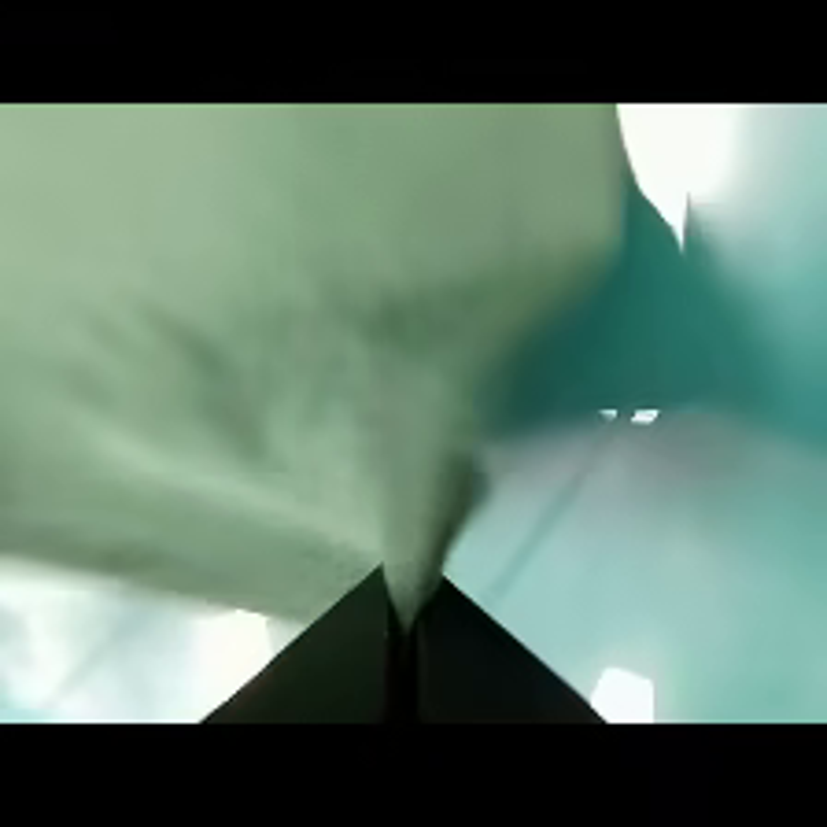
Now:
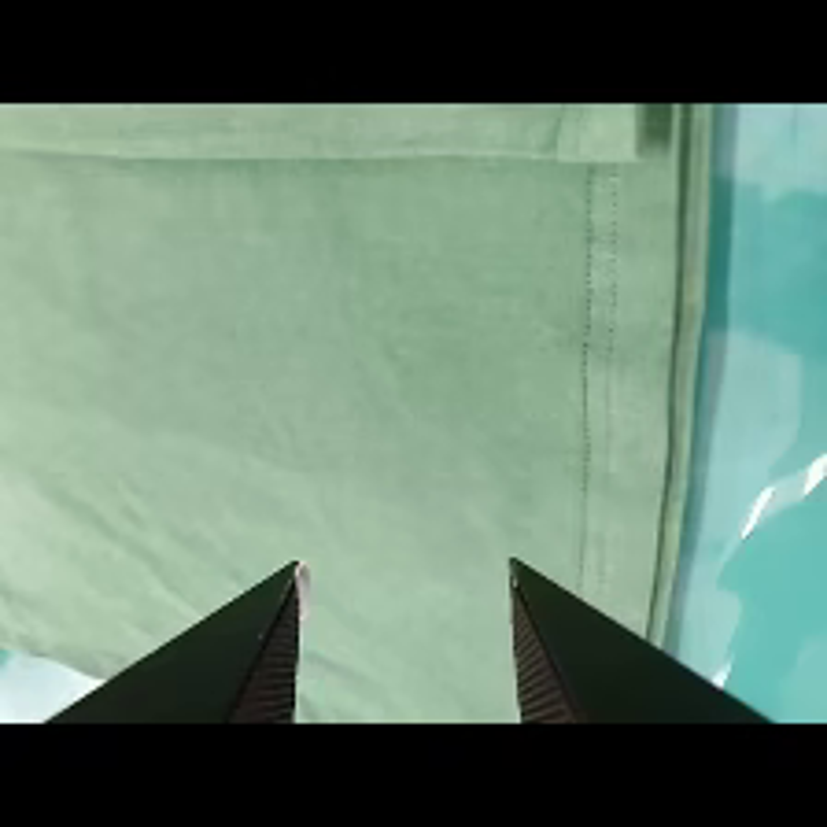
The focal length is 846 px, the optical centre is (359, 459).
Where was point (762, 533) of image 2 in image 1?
out of view
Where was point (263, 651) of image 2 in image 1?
on the gripper
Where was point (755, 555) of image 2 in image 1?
out of view
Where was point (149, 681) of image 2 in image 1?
on the gripper
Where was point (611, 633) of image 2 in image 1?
on the gripper
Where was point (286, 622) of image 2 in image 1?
on the gripper
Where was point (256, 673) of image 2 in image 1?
on the gripper
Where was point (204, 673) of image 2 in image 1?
on the gripper
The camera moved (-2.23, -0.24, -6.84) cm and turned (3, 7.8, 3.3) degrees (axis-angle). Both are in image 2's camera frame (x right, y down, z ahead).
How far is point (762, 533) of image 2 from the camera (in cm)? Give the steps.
In image 1: out of view, so can't triangulate
Depth by eye ≈ 23.3 cm
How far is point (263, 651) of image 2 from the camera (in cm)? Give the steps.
In image 1: it moves with the camera, so can't triangulate
Depth by eye ≈ 13.5 cm
